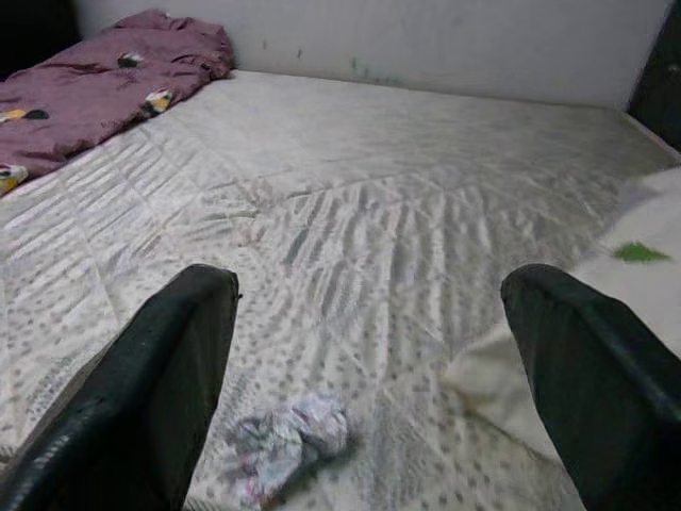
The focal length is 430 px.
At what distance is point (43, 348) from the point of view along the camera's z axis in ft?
1.454

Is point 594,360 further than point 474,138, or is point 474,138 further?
point 474,138

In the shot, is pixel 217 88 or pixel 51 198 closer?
pixel 51 198

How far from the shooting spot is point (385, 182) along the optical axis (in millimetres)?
803

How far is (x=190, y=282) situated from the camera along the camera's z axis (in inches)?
3.28

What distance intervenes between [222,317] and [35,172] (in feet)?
2.760

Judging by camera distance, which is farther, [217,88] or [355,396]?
[217,88]

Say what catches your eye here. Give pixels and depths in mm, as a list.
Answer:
- crumpled tissue (288,439): 337 mm

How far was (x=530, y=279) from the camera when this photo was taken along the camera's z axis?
9.3 centimetres

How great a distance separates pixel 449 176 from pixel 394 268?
0.340 m

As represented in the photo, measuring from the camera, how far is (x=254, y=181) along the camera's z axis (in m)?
0.779

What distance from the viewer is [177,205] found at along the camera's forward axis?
0.696 metres

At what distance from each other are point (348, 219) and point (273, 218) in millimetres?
118

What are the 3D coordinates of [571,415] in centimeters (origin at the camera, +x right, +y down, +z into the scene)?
(4.2, 2.9, 7.7)

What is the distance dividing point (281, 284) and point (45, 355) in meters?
0.258

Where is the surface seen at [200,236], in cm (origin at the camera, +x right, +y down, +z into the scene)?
(-20.3, -2.4, 62.8)

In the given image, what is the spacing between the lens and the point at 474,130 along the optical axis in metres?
1.077

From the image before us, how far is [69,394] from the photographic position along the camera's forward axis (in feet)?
0.188
